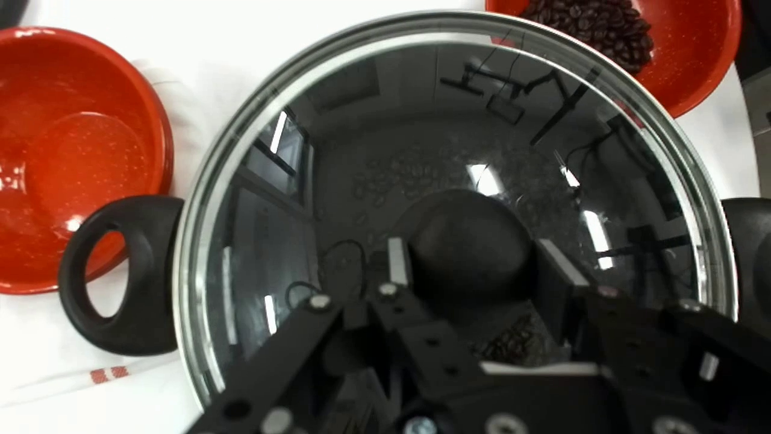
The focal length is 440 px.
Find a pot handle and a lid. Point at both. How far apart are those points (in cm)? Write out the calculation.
Pot handle: pixel (135, 333), depth ≈ 23.1 cm
Lid: pixel (440, 101), depth ≈ 22.9 cm
Offset across the image ≈ 20.0 cm
Depth offset = 23.1 − 22.9 = 0.2 cm
Total distance = √(offset across the image² + depth offset²) = √(20.0² + 0.2²) = 20.0 cm
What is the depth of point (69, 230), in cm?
32.2
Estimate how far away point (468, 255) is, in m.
0.15
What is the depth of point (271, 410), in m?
0.08
